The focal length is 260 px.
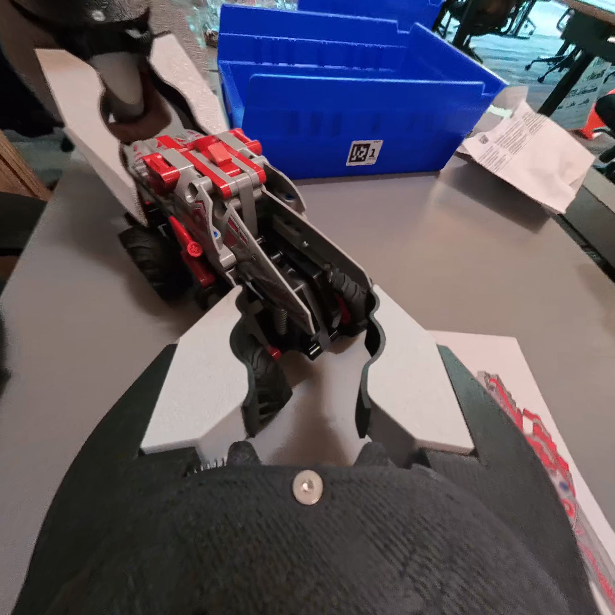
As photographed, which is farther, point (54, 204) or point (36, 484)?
point (54, 204)

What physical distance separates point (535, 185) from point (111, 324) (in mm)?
467

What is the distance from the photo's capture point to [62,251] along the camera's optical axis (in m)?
0.22

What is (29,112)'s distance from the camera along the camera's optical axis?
0.803 ft

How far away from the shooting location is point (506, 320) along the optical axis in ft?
0.80

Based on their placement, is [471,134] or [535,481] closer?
[535,481]

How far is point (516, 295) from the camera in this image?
260 mm

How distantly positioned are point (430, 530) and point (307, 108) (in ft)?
1.01

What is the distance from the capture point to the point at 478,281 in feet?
0.87

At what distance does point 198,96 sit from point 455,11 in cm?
414.2

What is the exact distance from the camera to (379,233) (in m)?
0.29

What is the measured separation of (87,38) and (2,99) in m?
0.15

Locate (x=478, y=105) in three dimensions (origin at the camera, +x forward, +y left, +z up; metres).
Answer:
(0.292, -0.193, 0.228)

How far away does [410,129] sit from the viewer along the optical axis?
0.30 m

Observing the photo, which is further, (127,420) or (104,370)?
(104,370)

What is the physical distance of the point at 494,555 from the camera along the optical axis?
4.2cm

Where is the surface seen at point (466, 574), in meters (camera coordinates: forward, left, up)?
(0.040, -0.025, -0.041)

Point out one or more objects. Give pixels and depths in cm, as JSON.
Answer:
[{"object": "blue bin", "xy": [349, 110], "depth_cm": 26.1}, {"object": "loose paper", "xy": [532, 156], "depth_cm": 32.6}]
